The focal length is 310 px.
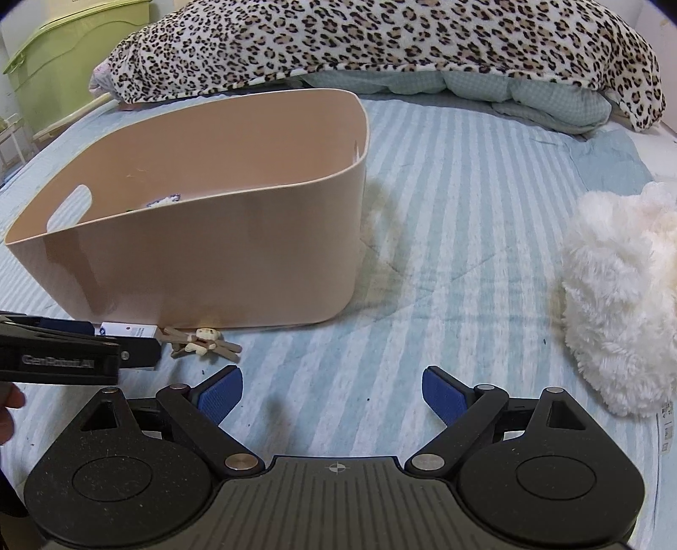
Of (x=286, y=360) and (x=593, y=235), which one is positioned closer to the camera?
(x=593, y=235)

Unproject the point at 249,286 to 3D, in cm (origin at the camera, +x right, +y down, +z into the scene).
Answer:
(-4.9, -0.6, 17.2)

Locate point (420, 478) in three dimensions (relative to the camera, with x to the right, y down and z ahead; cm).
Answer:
(1.6, 3.6, 5.4)

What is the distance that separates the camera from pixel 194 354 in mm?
202

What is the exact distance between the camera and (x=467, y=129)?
42.1 cm

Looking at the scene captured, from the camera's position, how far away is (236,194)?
122 mm

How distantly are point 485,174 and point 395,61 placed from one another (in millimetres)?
323

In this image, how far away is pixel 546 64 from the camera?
0.349 metres

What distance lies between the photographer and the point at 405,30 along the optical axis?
0.403 metres

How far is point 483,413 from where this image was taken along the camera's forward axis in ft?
0.244

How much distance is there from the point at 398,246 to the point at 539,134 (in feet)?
1.417

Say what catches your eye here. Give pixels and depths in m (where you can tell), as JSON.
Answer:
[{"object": "bed", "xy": [444, 202], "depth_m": 0.296}, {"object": "green plastic storage bin", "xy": [64, 59]}, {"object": "pale green quilt", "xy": [528, 97], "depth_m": 0.444}, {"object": "leopard-print blanket", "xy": [380, 42], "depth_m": 0.435}]

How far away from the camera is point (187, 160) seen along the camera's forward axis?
290 millimetres

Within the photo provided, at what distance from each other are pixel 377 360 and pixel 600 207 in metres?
0.170

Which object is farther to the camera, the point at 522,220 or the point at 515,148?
the point at 515,148

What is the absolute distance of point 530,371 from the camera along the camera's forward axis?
0.589 feet

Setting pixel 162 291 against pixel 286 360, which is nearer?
pixel 162 291

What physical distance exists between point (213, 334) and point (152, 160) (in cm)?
23.1
